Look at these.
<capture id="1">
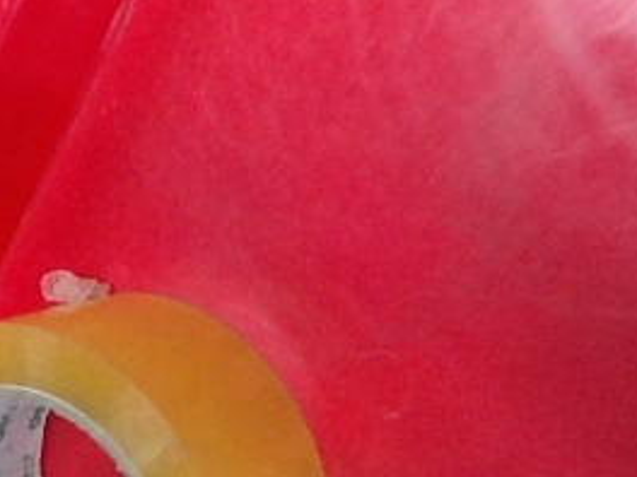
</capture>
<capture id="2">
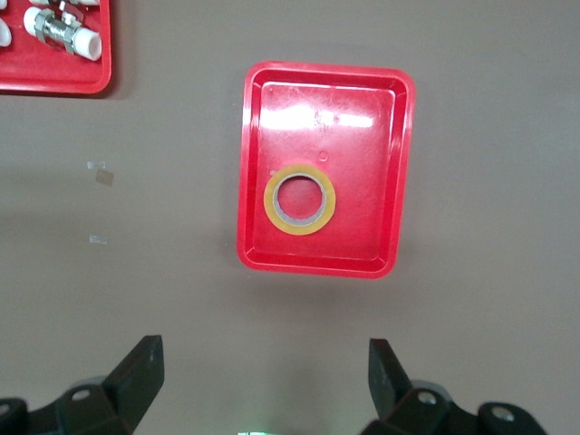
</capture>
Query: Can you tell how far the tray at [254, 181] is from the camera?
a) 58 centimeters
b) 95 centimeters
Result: a) 58 centimeters
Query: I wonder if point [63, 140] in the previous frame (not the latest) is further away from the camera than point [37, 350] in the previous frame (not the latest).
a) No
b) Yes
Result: b) Yes
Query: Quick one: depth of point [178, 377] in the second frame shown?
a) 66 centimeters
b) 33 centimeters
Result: a) 66 centimeters
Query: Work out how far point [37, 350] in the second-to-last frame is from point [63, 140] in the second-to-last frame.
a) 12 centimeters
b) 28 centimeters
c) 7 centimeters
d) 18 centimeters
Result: c) 7 centimeters
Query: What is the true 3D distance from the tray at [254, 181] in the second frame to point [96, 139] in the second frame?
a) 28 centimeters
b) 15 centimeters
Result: a) 28 centimeters
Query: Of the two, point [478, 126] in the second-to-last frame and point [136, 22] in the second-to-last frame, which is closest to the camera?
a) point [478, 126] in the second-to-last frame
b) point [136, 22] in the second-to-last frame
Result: a) point [478, 126] in the second-to-last frame
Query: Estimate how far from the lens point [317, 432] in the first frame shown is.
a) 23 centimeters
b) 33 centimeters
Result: a) 23 centimeters
